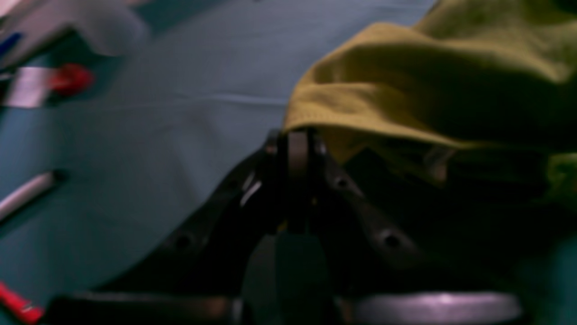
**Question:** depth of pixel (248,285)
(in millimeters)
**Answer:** Depth: 201 millimeters.

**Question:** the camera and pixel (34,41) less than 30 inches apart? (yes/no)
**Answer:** Yes

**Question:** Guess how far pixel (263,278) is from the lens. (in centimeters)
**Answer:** Close to 20.1 centimeters.

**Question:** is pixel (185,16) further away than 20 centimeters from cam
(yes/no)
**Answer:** Yes

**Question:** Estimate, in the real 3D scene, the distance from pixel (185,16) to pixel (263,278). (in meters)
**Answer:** That's roughly 0.367 meters.

